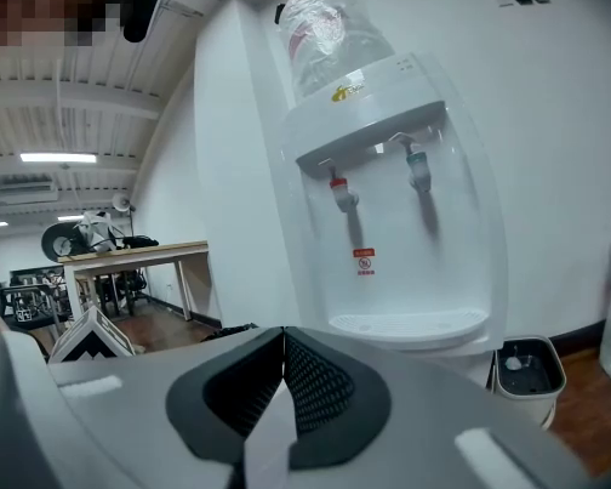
In terms of depth, which comes first from the camera: pixel (336, 225) or the dispenser near (387, 175)? dispenser near (387, 175)
How far does the camera sit from pixel (333, 157)? [inches] Number only. 11.3
What's the depth of pixel (223, 123) in this frame? [inches] Number only. 27.6
